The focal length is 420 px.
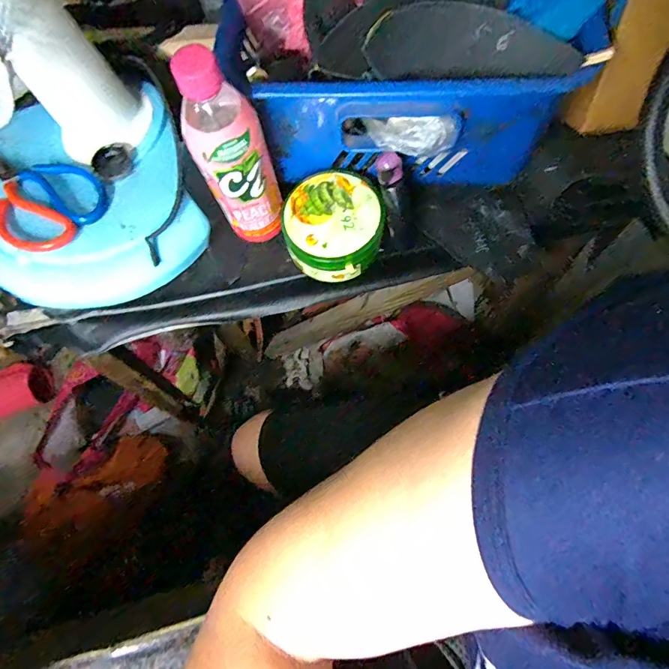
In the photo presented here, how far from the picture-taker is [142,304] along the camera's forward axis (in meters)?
0.445

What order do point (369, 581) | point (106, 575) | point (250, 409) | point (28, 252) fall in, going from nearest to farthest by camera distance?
point (369, 581), point (28, 252), point (106, 575), point (250, 409)

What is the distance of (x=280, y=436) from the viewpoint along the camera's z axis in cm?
109.7

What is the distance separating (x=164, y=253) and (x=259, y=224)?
0.101m

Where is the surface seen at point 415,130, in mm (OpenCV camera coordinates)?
(70, -176, 360)

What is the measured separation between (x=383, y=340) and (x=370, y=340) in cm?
3.2

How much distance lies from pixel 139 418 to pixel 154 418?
3.3 centimetres

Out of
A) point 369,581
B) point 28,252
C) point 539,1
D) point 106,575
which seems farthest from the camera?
point 106,575

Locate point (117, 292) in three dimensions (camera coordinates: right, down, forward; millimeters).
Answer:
(-222, -43, 427)

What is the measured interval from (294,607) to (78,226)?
0.399m

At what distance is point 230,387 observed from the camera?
106.8cm

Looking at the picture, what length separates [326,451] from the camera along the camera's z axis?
1094 millimetres

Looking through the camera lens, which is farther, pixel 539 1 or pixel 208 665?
pixel 539 1

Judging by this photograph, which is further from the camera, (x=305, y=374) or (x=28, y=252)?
(x=305, y=374)

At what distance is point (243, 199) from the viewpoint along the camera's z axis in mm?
388

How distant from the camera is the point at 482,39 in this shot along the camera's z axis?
1.091ft

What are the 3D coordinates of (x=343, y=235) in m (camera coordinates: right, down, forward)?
(0.008, -0.095, 0.402)

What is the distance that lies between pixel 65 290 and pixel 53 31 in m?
0.225

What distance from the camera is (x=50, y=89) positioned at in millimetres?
377

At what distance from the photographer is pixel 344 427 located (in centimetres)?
109.2

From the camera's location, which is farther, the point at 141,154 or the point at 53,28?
the point at 141,154

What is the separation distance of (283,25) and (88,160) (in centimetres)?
24.2

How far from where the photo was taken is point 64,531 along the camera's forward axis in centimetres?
86.1
